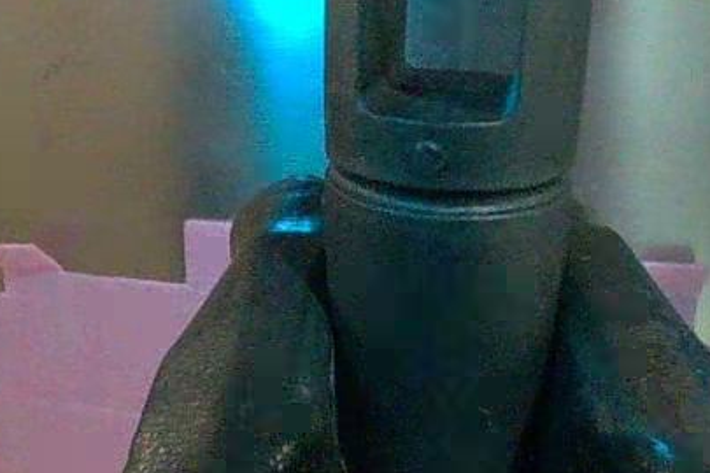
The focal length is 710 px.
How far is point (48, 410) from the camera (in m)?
0.38
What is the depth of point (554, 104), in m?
0.06
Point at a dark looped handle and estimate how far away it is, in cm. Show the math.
Pixel: (407, 127)
Edge pixels: (326, 0), (587, 8)
Span in the image = sqrt((587 - 326)^2 + (8 - 0)^2) = 261 px
Actual span ≈ 2.3 cm
Depth = focal length * actual span / span in the image = 710 * 2.3 / 261 = 6.3 cm
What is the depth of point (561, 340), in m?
0.07
